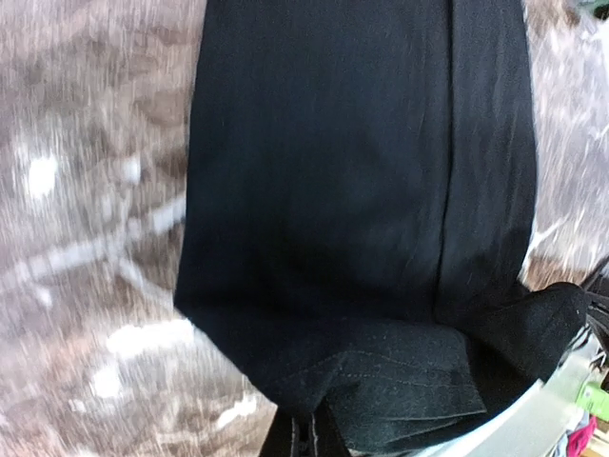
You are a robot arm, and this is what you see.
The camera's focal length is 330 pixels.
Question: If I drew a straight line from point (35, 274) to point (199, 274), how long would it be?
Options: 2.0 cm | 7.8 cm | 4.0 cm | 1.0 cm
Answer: 7.8 cm

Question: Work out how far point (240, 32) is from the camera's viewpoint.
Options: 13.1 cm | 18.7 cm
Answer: 13.1 cm

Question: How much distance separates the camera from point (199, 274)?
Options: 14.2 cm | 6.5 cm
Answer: 14.2 cm

